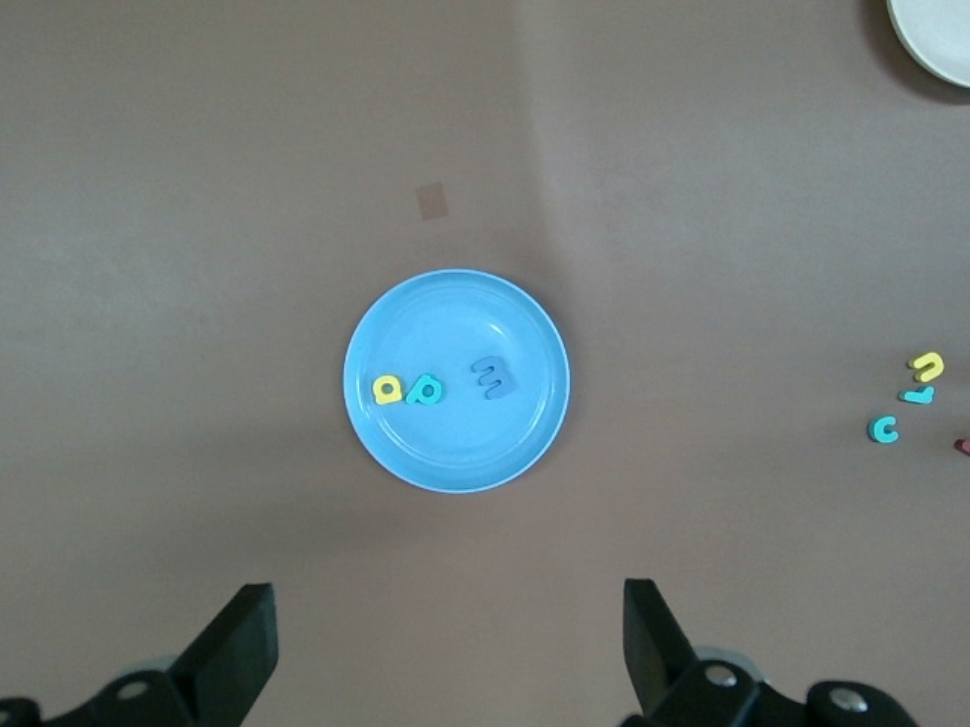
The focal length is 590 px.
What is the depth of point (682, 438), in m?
0.544
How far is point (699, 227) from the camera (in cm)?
52.2
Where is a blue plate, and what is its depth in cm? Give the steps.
Pixel: (455, 455)
Endpoints: (343, 381), (570, 381)
Size in the image = 570 − 343 = 227 px
Real size ≈ 19.9 cm
Distance = focal length × real size ÷ size in the image = 590 × 19.9 ÷ 227 = 51.7 cm
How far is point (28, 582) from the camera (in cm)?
56.1
